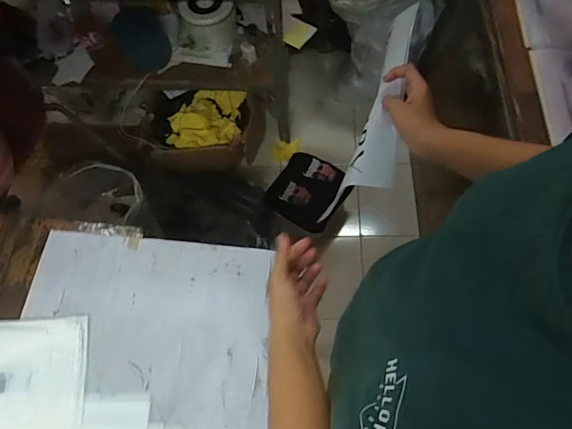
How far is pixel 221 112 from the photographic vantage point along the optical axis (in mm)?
1639

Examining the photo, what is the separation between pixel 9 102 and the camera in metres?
1.173

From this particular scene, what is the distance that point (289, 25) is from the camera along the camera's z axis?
1.352 metres

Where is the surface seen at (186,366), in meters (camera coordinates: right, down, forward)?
(-0.154, 0.235, 0.659)

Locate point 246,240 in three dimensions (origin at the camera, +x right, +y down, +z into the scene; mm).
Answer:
(-134, 88, 1454)

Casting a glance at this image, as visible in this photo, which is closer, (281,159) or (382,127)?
(382,127)

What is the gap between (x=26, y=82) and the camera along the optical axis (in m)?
1.178

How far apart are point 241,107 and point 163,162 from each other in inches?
14.48

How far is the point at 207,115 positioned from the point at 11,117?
627mm

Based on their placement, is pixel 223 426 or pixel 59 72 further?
pixel 59 72

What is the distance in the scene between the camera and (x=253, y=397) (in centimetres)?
63.8

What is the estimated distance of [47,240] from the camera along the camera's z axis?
2.503ft

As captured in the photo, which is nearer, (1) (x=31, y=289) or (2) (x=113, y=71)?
(1) (x=31, y=289)

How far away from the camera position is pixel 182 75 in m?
1.364

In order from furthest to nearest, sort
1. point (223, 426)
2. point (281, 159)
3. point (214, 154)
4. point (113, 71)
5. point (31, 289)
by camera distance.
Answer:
point (281, 159)
point (214, 154)
point (113, 71)
point (31, 289)
point (223, 426)

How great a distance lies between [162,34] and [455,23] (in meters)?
0.941

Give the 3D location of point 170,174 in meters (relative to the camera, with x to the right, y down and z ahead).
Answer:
(-0.407, -0.140, 1.501)

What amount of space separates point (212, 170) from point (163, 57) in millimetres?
412

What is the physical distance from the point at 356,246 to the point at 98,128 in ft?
3.135

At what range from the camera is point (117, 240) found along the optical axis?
743 mm

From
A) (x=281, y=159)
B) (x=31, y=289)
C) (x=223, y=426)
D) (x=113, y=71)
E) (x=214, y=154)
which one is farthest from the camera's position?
(x=281, y=159)

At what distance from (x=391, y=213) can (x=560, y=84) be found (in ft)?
2.230

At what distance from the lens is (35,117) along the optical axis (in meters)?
1.225
